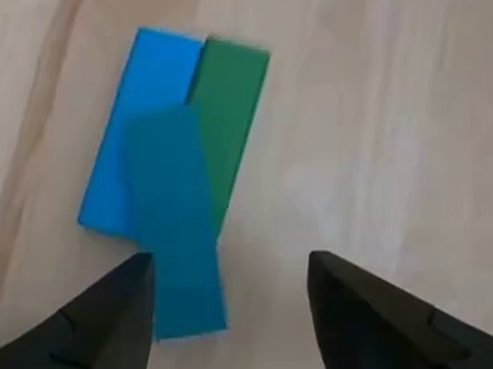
Suppose the blue bar at <141, 121> and the green bar at <233, 98> trade spots. Would the blue bar at <141, 121> then be the one farther right in the image?
Answer: Yes.
If a flashlight at the green bar at <233, 98> were aimed straight at the blue bar at <141, 121>, which way across the photo would its beam point, left or right?
Answer: Left.
If objects were handed over in order from the top of the image to the bottom, which of the teal bar at <180, 240> or the blue bar at <141, 121> would be handed over first?
Answer: The blue bar.
